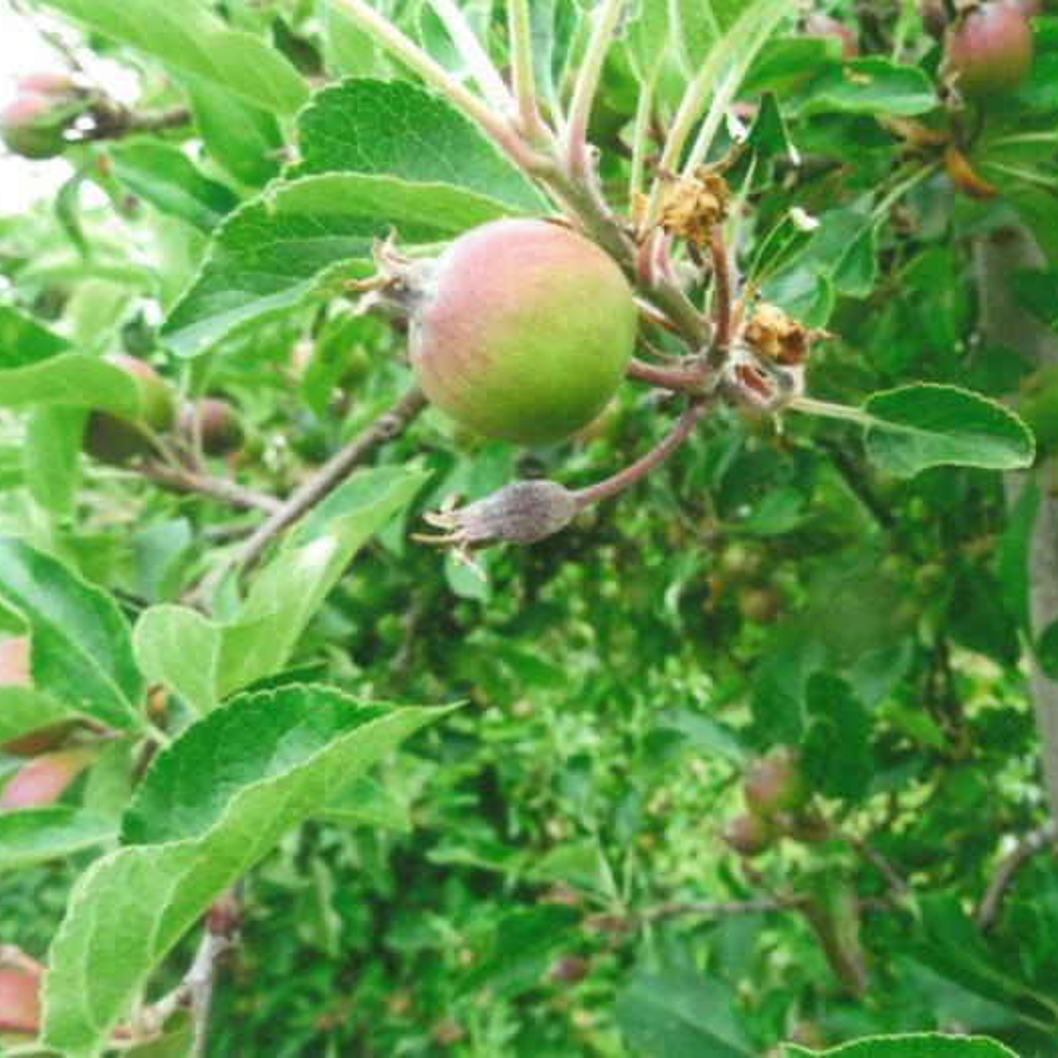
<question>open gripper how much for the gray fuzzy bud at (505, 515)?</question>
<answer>Around 7 mm</answer>
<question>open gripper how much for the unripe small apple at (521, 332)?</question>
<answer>Around 29 mm</answer>
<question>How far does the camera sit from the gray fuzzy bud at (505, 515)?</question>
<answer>Around 227 mm</answer>
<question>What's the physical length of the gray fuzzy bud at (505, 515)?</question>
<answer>Around 21 mm</answer>
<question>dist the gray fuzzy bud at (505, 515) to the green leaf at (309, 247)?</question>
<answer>Around 49 mm</answer>
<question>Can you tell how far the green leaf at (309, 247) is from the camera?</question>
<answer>Around 241 mm</answer>
